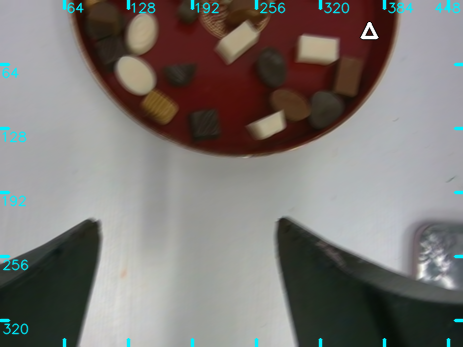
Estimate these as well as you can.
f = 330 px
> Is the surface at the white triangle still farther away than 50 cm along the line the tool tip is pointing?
no
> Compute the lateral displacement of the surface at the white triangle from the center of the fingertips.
Best guess: 17.9 cm right.
